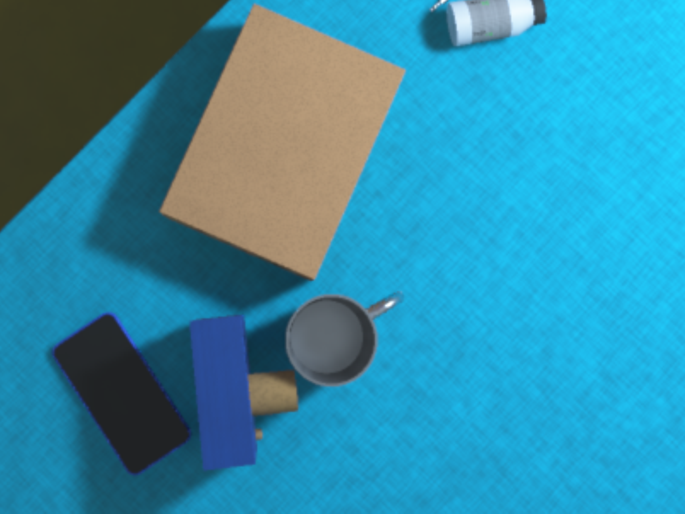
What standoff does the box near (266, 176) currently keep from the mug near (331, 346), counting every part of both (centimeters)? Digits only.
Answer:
1.6
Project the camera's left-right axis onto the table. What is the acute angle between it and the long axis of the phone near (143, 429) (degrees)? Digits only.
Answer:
56
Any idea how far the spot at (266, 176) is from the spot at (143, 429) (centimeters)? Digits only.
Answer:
27.9
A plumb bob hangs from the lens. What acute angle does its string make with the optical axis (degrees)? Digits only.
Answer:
4
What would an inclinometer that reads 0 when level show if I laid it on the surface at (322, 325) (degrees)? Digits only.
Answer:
0
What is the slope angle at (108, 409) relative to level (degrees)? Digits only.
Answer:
0
